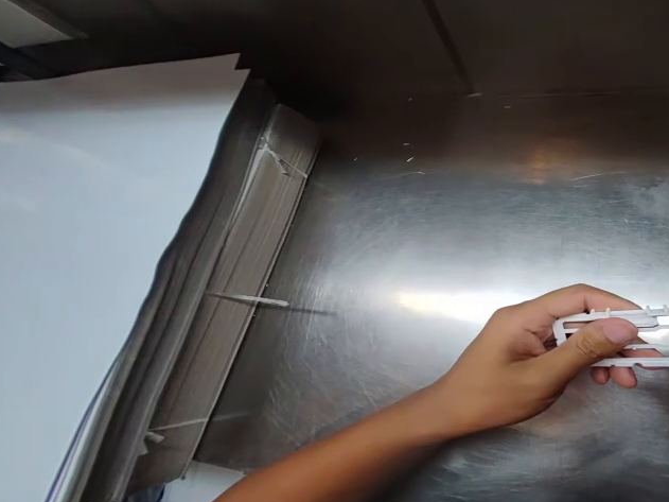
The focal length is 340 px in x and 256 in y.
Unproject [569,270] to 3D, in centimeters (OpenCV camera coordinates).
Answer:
(18.1, 1.5, 24.4)

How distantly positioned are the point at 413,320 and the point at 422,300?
0.026m

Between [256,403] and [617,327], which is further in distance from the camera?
[256,403]

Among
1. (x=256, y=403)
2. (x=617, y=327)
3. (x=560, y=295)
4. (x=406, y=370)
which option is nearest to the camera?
(x=617, y=327)

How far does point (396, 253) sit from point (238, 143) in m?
0.187

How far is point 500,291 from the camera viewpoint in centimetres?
27.5

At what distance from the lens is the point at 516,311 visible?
0.160 m

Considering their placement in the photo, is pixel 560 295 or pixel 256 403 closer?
pixel 560 295

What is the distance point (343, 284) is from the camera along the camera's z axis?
1.261ft

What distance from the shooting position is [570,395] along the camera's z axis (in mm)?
203

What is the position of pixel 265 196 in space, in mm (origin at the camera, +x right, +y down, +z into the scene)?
(-59, -70, 439)

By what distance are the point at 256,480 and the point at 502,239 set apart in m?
0.304

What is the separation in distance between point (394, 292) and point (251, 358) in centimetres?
17.5

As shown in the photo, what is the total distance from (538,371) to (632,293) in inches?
5.89

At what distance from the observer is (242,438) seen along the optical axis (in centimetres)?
38.4

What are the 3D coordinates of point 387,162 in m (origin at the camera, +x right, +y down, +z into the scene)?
(0.055, -0.130, 0.420)

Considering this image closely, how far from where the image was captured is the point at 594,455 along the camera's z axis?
0.176m

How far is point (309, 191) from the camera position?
0.471 metres

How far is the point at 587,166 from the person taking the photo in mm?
278

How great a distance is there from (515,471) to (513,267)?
22.4cm

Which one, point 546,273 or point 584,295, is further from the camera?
point 546,273

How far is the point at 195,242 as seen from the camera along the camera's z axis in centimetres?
38.9

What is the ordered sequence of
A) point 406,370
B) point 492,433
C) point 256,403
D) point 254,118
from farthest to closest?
point 254,118 → point 256,403 → point 406,370 → point 492,433
